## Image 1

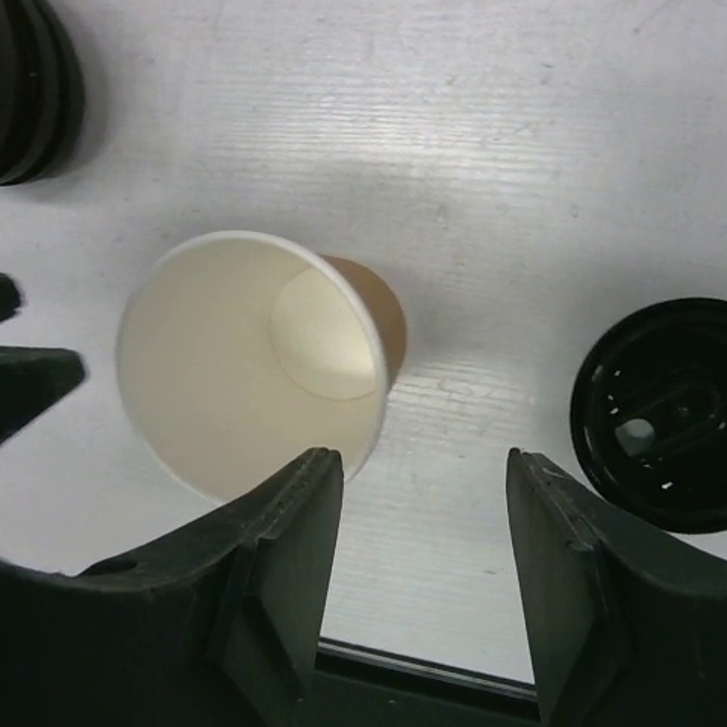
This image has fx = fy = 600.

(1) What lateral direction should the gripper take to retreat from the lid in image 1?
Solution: left
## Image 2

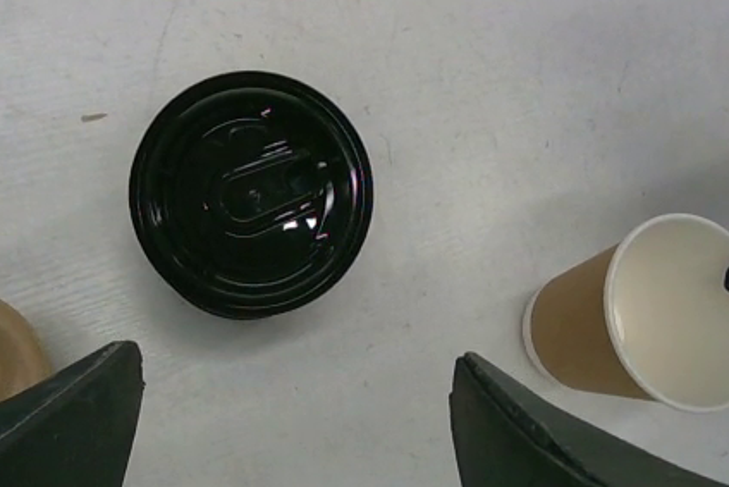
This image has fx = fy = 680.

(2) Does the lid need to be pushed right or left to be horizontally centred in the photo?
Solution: right
